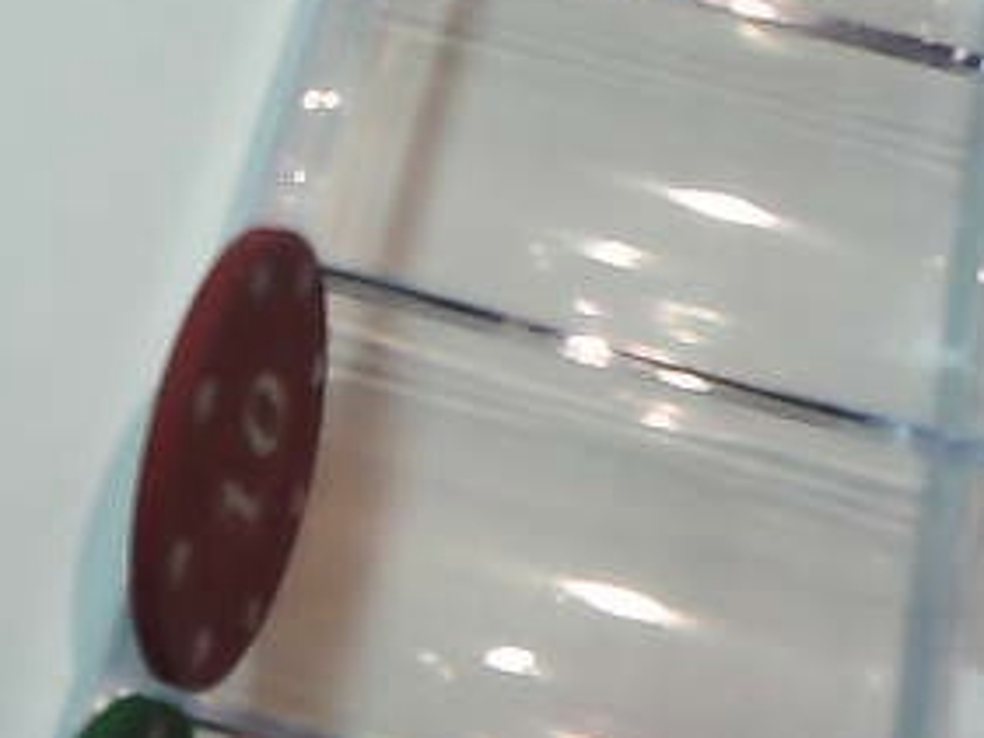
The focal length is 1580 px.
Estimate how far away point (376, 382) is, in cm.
15.5
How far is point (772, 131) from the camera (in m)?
0.17
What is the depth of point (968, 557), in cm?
15.1
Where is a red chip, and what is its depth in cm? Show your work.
Position in the image: (243, 386)
Edge pixels: (185, 687), (272, 230)
Apparent size = √((272 - 185)² + (687 - 230)²) = 465 px
Actual size ≈ 3.6 cm
Distance = focal length × actual size / apparent size = 1580 × 3.6 / 465 = 12.2 cm
